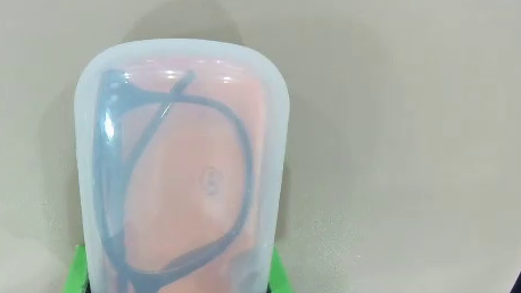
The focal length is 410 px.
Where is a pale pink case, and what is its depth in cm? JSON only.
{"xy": [179, 214], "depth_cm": 11.2}
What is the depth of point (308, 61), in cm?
13.4
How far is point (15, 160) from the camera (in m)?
0.139
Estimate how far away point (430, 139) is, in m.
0.146
